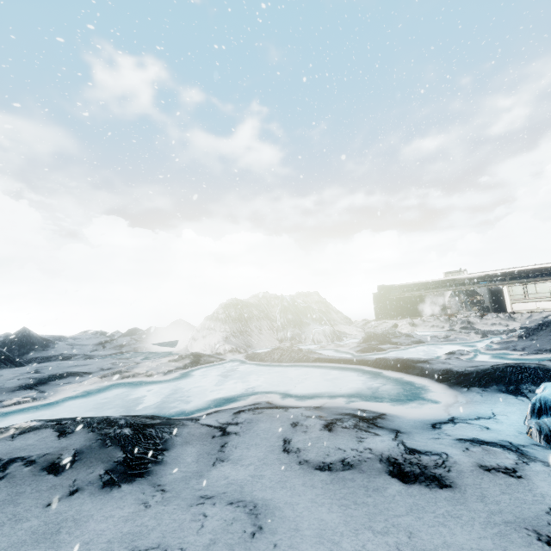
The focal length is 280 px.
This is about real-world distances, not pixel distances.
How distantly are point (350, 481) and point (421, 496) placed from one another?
41.5 inches

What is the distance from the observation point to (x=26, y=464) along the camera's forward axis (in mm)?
5367

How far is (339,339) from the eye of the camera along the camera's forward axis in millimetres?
25297

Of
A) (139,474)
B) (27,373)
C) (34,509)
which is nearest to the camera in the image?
(34,509)

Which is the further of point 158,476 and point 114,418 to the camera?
point 114,418

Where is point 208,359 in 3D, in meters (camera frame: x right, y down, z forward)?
(-4.82, 6.06, 19.89)

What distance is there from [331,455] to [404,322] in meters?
28.2

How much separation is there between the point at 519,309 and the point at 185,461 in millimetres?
33839

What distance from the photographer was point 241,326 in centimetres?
2766

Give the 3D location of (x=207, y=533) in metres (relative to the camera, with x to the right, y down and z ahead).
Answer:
(-0.91, 3.46, 3.69)

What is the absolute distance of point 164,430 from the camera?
23.1 ft

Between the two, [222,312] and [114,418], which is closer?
[114,418]

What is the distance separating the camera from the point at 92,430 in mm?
6461

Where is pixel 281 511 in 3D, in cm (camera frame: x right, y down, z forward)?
(8, 350, 408)

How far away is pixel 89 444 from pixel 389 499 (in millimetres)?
6033

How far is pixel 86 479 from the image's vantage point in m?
4.98

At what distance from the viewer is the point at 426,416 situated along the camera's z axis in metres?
7.45

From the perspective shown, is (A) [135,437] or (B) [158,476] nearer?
(B) [158,476]

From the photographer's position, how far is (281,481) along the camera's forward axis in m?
4.81

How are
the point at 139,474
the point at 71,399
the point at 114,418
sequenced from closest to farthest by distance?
the point at 139,474 → the point at 114,418 → the point at 71,399

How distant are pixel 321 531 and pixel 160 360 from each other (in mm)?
18738

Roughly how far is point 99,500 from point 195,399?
7682 millimetres

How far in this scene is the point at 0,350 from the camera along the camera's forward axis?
24969 millimetres
